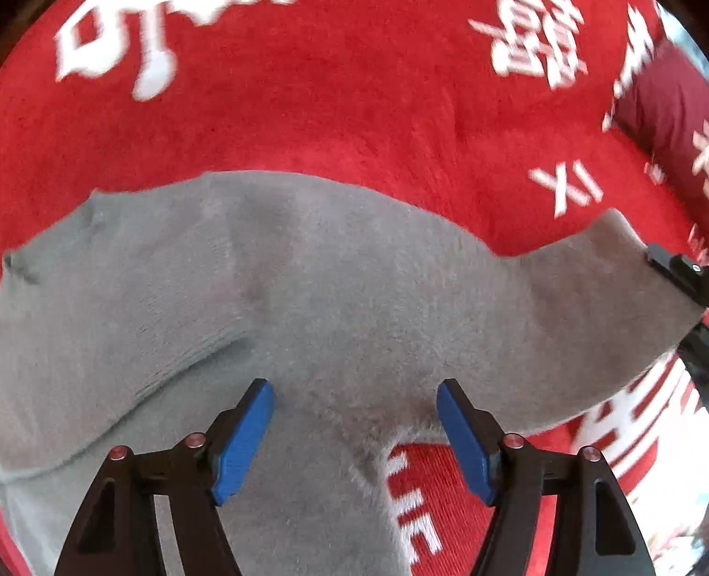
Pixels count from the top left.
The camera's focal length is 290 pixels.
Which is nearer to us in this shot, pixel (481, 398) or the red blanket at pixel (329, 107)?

Pixel (481, 398).

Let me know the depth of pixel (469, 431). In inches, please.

3.0 in.

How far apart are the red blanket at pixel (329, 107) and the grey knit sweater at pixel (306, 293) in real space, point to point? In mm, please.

160 mm.

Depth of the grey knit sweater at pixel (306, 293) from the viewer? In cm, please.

15.7 cm.

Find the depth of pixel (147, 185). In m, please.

0.182 m.

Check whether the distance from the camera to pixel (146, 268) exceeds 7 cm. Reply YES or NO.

YES.

